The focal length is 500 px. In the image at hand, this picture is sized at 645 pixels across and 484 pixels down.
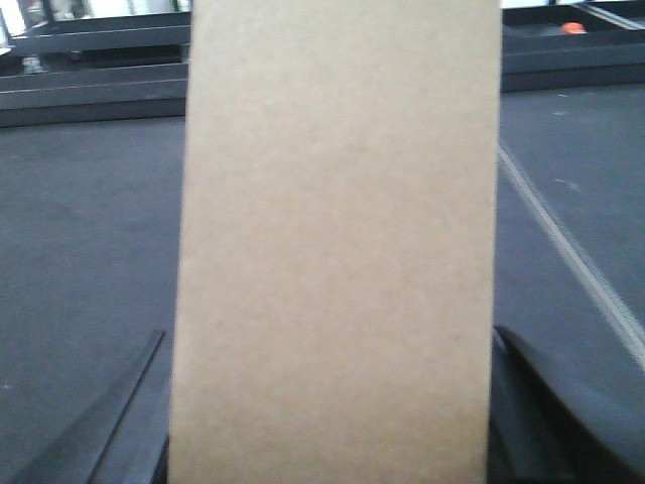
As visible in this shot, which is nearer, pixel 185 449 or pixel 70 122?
pixel 185 449

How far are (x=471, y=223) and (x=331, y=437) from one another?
0.044 meters

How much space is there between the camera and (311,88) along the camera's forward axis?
0.287 ft

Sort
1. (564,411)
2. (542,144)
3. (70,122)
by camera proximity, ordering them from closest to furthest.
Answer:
(564,411), (542,144), (70,122)

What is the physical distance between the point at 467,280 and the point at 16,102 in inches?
48.60

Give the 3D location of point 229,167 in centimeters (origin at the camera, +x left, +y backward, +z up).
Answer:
(1.6, -8.7, 1.0)

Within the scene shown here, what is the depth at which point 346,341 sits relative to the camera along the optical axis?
0.085 meters

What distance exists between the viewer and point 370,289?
0.277 ft

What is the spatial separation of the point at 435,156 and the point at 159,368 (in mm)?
63

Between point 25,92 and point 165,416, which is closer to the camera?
point 165,416

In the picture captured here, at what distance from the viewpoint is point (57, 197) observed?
791mm

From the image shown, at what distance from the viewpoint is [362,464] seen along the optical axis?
85 mm

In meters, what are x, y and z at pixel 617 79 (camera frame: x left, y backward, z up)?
(-0.545, -0.928, 0.268)

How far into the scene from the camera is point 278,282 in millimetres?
85

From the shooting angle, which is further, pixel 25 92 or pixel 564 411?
pixel 25 92

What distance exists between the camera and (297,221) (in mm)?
86

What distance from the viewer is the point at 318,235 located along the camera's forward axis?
0.085m

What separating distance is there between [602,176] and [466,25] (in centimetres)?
73.5

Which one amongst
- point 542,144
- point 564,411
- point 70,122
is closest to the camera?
point 564,411

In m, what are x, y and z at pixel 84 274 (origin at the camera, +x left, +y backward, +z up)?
(0.292, -0.619, -0.062)

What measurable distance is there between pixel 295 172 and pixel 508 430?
5.5 cm

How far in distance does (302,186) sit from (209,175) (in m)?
0.016

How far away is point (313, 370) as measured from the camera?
8.5 cm
